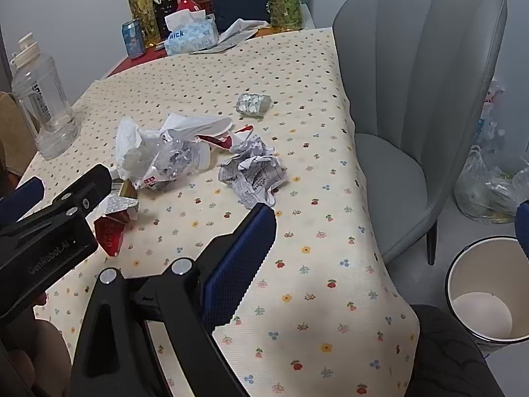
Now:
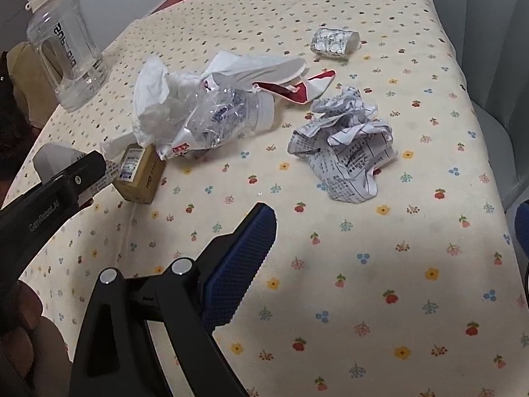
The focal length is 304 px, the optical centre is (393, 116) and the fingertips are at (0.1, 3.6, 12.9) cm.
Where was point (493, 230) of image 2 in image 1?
[350, 223]
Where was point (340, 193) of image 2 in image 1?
[251, 203]
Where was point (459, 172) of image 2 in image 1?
[329, 187]
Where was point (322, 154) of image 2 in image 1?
[238, 179]
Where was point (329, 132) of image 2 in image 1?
[238, 162]
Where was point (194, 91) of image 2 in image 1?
[156, 142]
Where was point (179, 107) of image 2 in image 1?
[146, 152]
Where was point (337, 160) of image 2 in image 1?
[246, 181]
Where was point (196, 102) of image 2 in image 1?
[158, 149]
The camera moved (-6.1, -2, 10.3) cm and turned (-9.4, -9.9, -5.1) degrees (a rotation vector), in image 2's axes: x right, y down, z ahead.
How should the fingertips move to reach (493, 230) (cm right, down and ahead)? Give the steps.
Match in image 1: (350, 223)
Lens distortion: too large to triangulate
Estimated depth ~ 17.0 cm
Right of the camera ~ 6.1 cm
Down from the camera ~ 7.0 cm
Offset = (right, down, depth) - fingertips = (6.1, 7.0, 17.0) - (0.1, 3.6, 12.9) = (6.0, 3.4, 4.1) cm
Between the fingers? no
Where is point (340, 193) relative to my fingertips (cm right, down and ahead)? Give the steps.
Match in image 1: (251, 203)
Lens distortion: too large to triangulate
Estimated depth ~ 18.4 cm
Right of the camera ~ -3.3 cm
Down from the camera ~ 4.8 cm
Offset = (right, down, depth) - fingertips = (-3.3, 4.8, 18.4) - (0.1, 3.6, 12.9) = (-3.4, 1.2, 5.5) cm
Between the fingers? no
